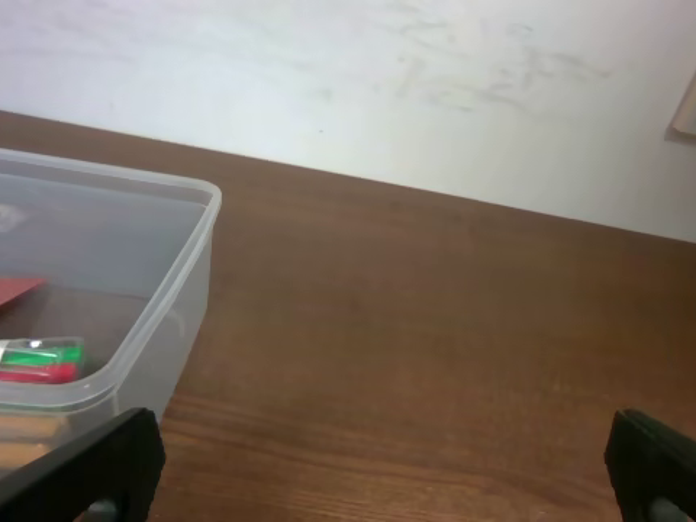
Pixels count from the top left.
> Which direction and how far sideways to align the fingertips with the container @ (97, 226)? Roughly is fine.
left 8 inches
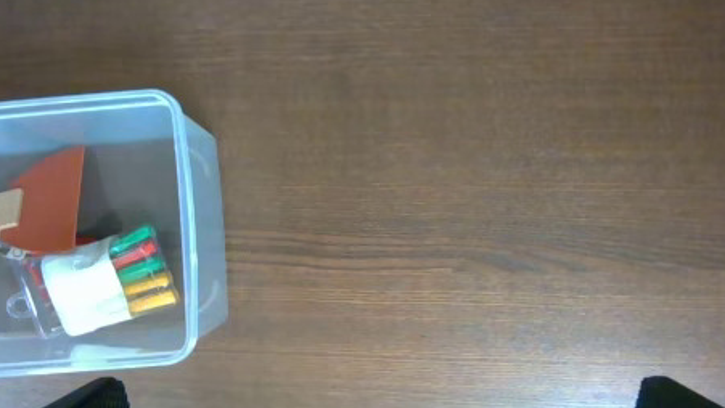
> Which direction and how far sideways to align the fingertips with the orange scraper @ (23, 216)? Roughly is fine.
left 11 inches
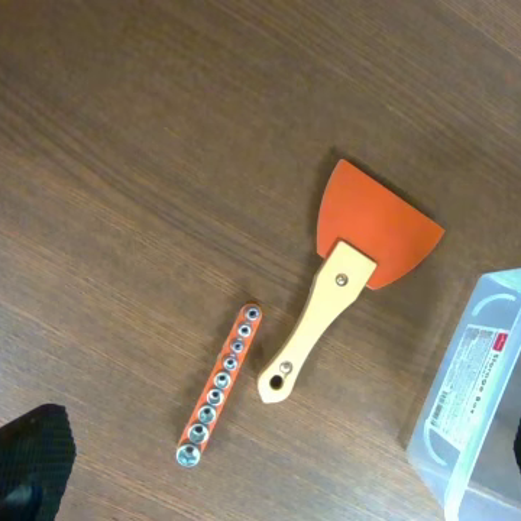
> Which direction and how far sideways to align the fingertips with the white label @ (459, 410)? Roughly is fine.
right 4 inches
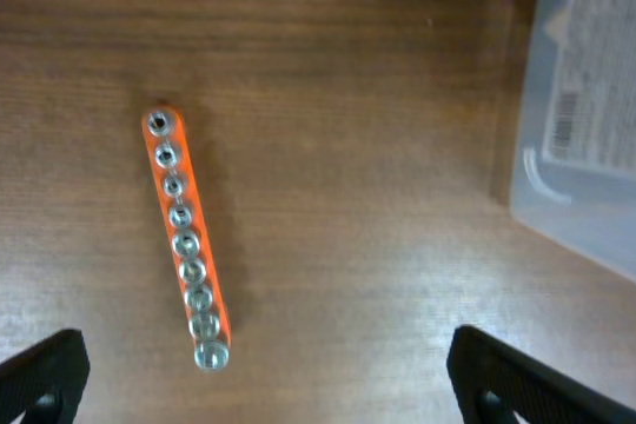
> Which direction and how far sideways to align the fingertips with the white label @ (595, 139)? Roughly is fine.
right 5 inches
